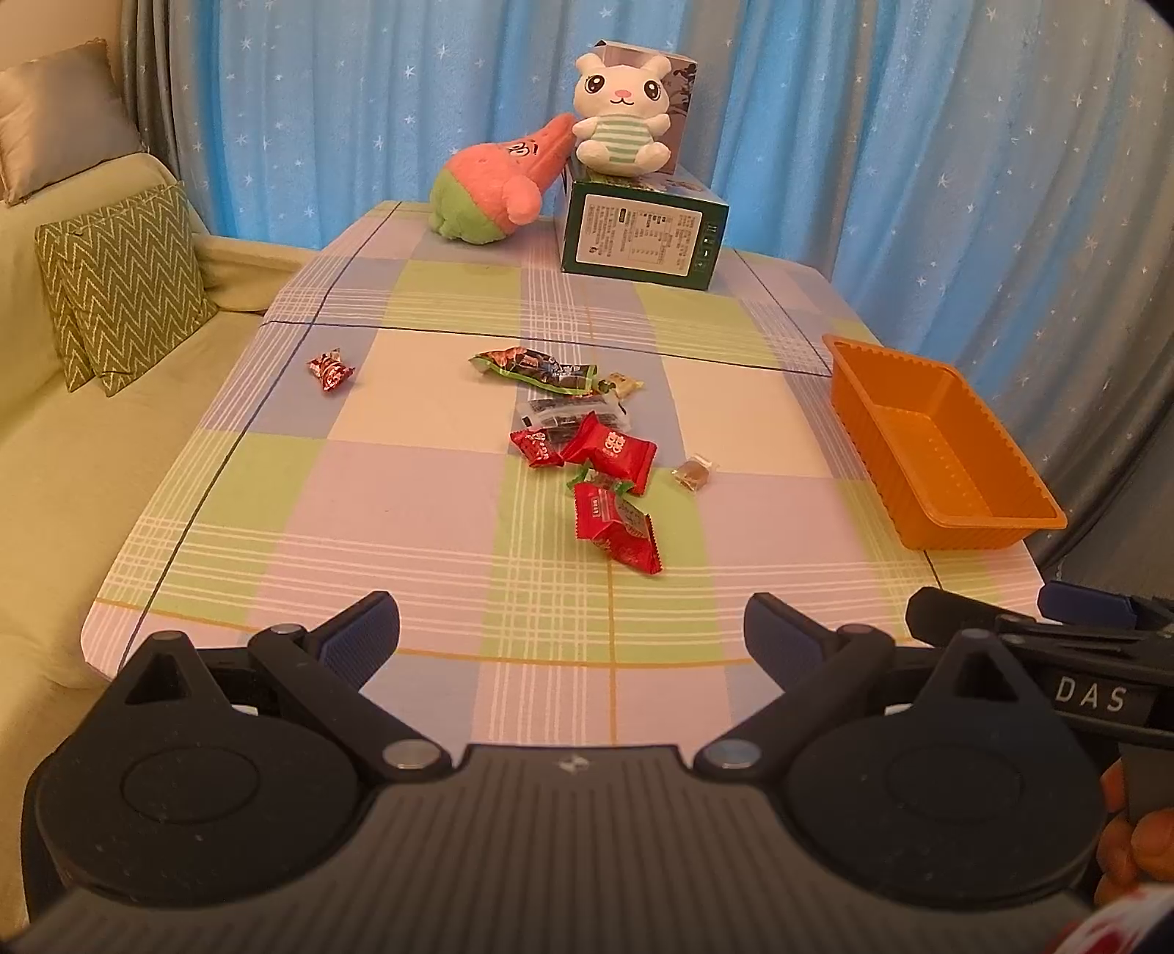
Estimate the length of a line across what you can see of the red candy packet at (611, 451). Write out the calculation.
Physical size ≈ 6.2 cm
Opposite edges: (575, 435), (649, 469)
Apparent size = √((649 - 575)² + (469 - 435)²) = 81 px
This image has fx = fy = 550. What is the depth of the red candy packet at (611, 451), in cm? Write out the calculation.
Depth = focal length · physical size / apparent size = 550 · 6.2 / 81 = 42.1 cm
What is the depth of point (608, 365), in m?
0.529
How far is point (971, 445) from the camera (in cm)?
49.7
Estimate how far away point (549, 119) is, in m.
0.881
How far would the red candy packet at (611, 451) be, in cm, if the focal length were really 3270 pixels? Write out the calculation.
Depth = focal length · physical size / apparent size = 3270 · 6.2 / 81 = 250.3 cm
